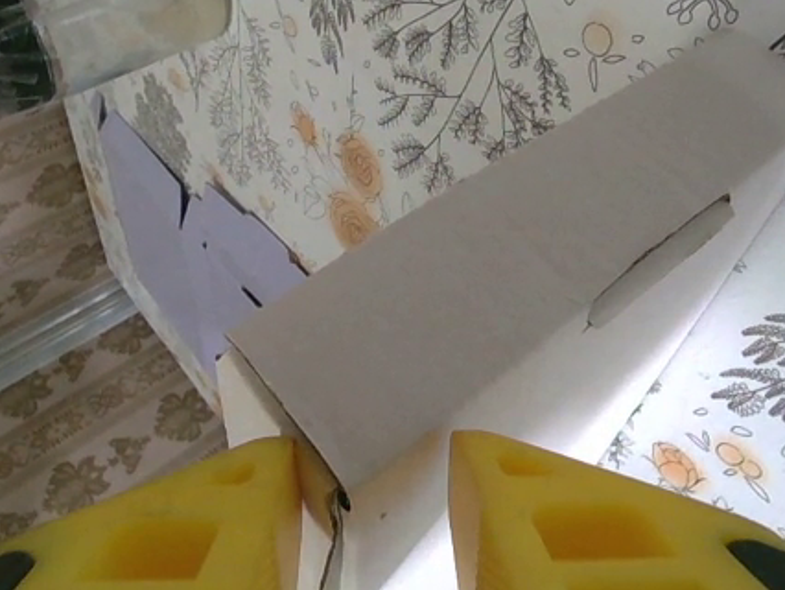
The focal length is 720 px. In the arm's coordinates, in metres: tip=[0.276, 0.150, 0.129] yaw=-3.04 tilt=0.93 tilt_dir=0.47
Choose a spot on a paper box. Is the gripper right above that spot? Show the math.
Paper box: at (548, 251)
Where the gripper would land: (399, 453)
Error right in the image ≈ -0.007 m (measured in the arm's xy plane; from this camera angle, the point appears right of the landing spot)
Error up in the image ≈ 0.009 m
Image right, in the arm's axes = (cos(yaw), sin(yaw)) = (cos(-3.04), sin(-3.04)) = (-0.995, -0.101)
Image up, in the arm's axes = (-sin(yaw), cos(yaw)) = (0.101, -0.995)
Move = error right · image right + error up · image up = -0.007 · (-0.995, -0.101) + 0.009 · (0.101, -0.995) = (0.008, -0.008) m
Target = tip + move = (0.276, 0.150) + (0.008, -0.008) = (0.284, 0.142) m
Length of the move = √(0.008² + (-0.008)²) = 0.011 m
Lined up (within 0.02 m)? 0.011 < 0.02, so yes
